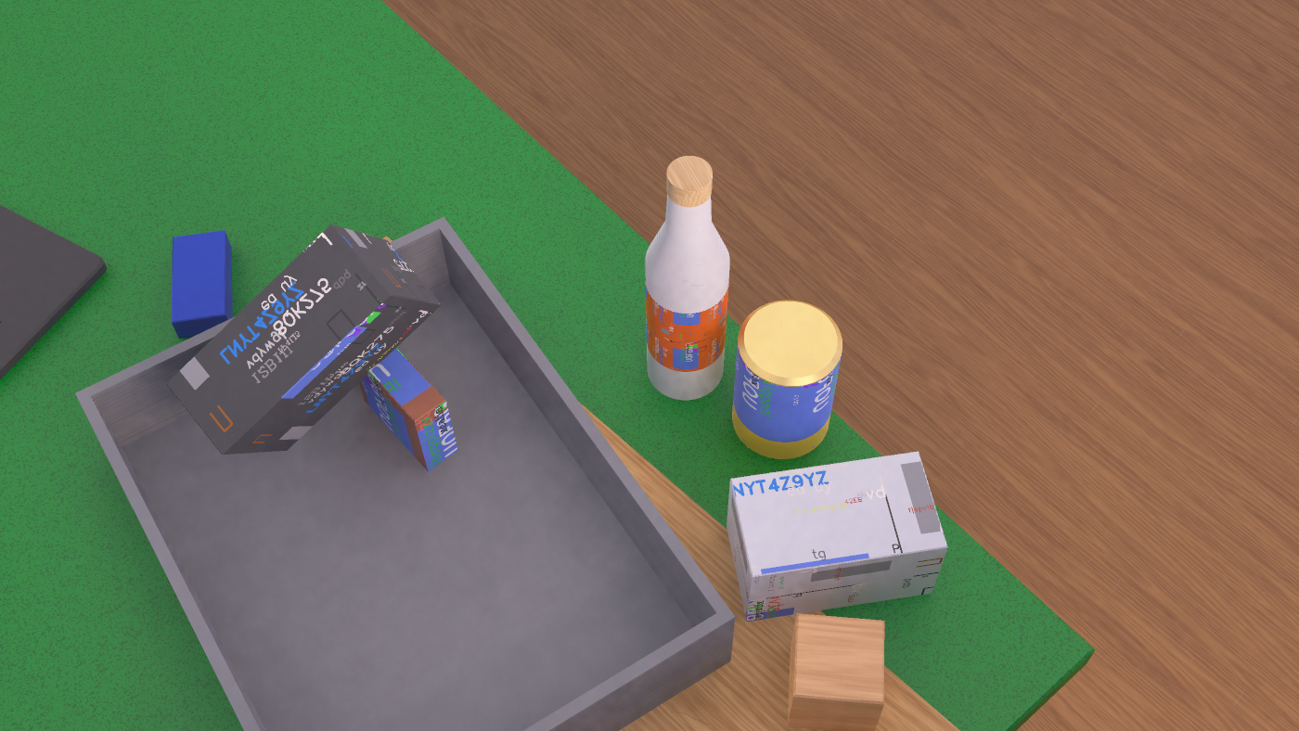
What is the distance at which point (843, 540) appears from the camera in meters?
0.976

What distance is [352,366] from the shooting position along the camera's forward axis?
102.1 cm

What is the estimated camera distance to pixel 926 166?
2.356 meters

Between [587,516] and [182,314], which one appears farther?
[182,314]

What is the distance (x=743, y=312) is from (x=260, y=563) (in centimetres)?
124.5

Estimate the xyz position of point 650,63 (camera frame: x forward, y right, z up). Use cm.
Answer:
(249.0, 0.2, 51.7)

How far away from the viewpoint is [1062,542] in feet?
6.496

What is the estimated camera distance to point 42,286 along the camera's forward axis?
1.178 meters

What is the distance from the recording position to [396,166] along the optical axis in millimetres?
1262

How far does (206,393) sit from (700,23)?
5.647 feet

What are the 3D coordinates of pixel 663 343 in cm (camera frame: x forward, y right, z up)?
(107.1, 1.1, 1.6)

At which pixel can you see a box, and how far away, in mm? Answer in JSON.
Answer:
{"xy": [302, 342], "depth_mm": 969}

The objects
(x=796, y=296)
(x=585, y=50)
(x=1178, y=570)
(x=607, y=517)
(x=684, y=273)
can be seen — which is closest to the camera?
(x=684, y=273)

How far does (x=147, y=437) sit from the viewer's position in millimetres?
1107

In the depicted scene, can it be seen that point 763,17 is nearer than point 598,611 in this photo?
No

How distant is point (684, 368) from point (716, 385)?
5.1 centimetres

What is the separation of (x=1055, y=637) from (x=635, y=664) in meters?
0.306

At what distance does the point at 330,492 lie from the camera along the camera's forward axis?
1.080 metres

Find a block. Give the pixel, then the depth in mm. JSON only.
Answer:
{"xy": [200, 282], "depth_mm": 1164}
